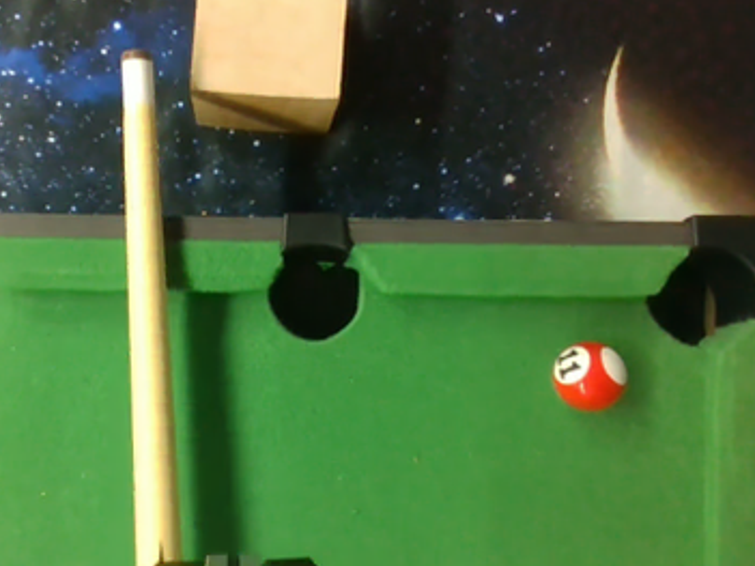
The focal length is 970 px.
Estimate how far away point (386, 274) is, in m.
0.359
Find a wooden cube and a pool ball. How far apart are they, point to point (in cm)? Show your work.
Wooden cube: pixel (272, 33), depth: about 37.3 cm
Pool ball: pixel (590, 377), depth: about 34.8 cm
Gap in the image plane: about 17.2 cm
Depth gap = 37.3 - 34.8 = 2.5 cm
Straight-line distance = sqrt(gap in the image plane^2 + depth gap^2) = sqrt(17.2^2 + 2.5^2) = 17.4 cm
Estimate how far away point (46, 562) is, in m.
0.368
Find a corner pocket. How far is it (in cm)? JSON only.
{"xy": [693, 291], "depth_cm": 38.1}
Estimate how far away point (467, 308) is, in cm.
37.2
